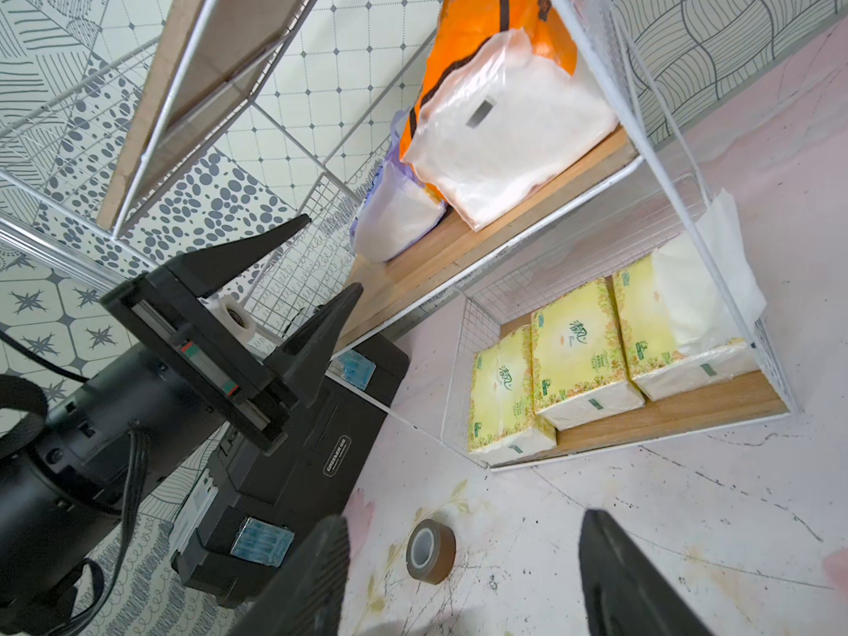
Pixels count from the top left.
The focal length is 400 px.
Input: Looking down from my wrist, is the small brown tape roll off to my left? Yes or no?
Output: yes
Input: What forward advance puts the fingertips level with the small brown tape roll, in cm?
Output: 23
Input: wrist view, fingers at the small brown tape roll, up or down?
Output: down
